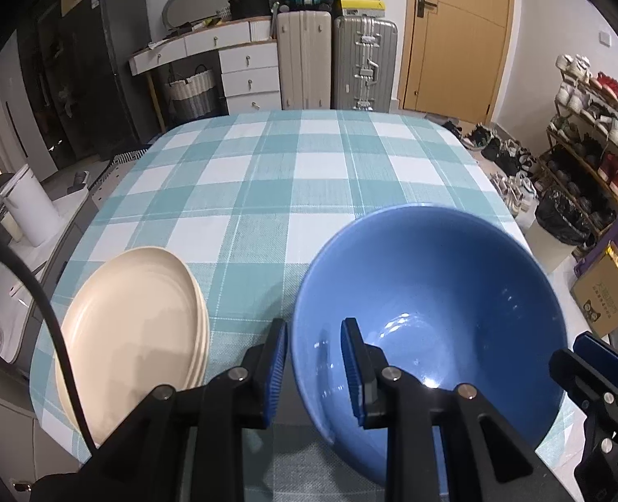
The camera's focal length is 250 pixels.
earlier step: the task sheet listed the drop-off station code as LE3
Input: Judging from the image, how far is the tabletop at (250, 184) from the blue bowl at (431, 316)? Report lengths in millimeters.
Output: 279 mm
Input: ok so the spot at (433, 159) and the spot at (418, 213), which one is further away from the camera in this shot
Output: the spot at (433, 159)
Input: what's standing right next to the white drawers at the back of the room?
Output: two suitcases
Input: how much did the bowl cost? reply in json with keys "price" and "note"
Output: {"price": null, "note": "can't tell the price from a photo"}
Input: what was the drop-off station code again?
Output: LE3
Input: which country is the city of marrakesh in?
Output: morocco
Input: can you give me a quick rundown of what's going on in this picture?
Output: a table with a teal and white checkered cloth has a big blue bowl and a stack of beige plates on it, with black gripper fingers reaching in from the bottom. behind it there are white drawers, two suitcases and a wooden door. shoes are lined up on a rack and on the floor at the right.
Input: i need the depth for the spot at (181, 250)
Report lengths in millimeters.
Output: 268 mm
Input: Of the blue bowl at (431, 316) and the tabletop at (250, 184), which one is farther from the camera?
Output: the tabletop
